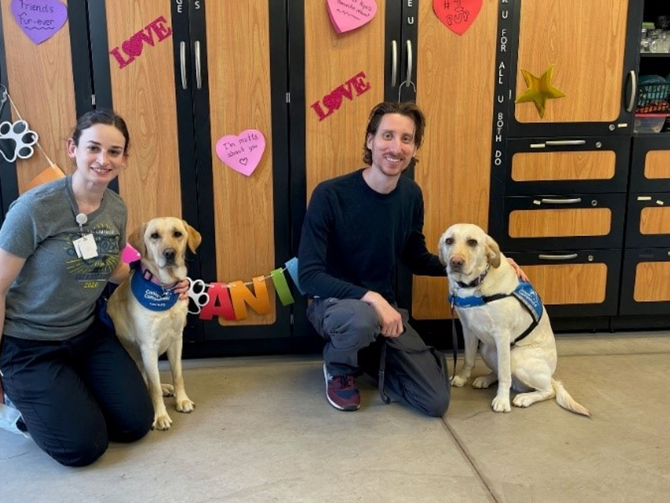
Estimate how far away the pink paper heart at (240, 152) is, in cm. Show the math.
Edges: (215, 149), (265, 149)
True size: about 23.7 cm
Apparent size = 265 - 215 = 50 px
Focal length: about 600 px
Depth = focal length * true size / apparent size = 600 * 23.7 / 50 = 284.4 cm
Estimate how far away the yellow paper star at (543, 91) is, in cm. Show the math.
Edges: (543, 72), (543, 118)
True size: about 22.8 cm
Apparent size = 118 - 72 = 46 px
Depth = focal length * true size / apparent size = 600 * 22.8 / 46 = 297.4 cm
